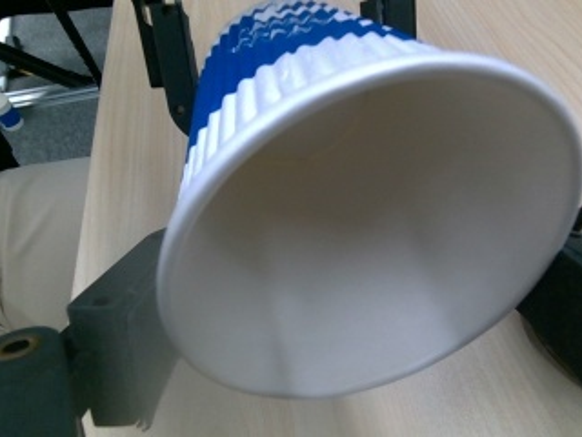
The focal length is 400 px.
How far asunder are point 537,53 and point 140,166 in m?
0.309

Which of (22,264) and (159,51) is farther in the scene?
(22,264)

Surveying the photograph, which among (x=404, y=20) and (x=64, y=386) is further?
(x=404, y=20)

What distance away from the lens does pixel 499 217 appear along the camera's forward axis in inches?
3.07

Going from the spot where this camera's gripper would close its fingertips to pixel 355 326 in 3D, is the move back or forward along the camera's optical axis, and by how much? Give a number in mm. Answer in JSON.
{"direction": "back", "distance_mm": 21}

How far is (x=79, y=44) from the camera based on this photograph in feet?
3.366

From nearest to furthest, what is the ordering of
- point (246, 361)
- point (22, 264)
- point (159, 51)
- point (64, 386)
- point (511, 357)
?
1. point (64, 386)
2. point (246, 361)
3. point (159, 51)
4. point (511, 357)
5. point (22, 264)

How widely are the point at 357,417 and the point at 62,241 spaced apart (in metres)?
0.297

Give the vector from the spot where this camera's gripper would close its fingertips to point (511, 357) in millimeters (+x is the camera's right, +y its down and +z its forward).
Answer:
(88, 58, 69)

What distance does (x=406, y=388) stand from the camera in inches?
7.05

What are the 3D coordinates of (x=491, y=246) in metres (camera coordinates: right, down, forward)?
(0.043, 0.006, 0.081)

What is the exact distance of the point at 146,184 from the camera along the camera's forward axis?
260 mm

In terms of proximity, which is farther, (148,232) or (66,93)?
(66,93)

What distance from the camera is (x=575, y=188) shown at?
65mm

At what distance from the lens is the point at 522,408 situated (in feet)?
0.554

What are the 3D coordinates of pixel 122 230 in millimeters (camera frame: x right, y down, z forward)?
(-99, 7, 243)

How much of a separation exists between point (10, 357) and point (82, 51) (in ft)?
3.871

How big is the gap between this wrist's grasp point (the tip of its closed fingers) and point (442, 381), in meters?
0.109

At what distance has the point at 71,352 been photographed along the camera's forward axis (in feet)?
0.209

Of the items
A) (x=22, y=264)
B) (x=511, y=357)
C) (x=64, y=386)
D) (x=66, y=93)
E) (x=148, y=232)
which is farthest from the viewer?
(x=66, y=93)

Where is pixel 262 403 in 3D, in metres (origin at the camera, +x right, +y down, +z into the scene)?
(-0.013, 0.085, 0.183)

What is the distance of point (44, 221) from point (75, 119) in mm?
877

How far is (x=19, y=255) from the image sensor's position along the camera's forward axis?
1.149 feet

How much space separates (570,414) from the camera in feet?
0.543

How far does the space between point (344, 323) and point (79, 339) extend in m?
0.053

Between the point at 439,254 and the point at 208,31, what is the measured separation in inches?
12.73

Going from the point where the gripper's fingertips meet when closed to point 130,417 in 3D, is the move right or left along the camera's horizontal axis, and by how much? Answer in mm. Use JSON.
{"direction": "left", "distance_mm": 45}
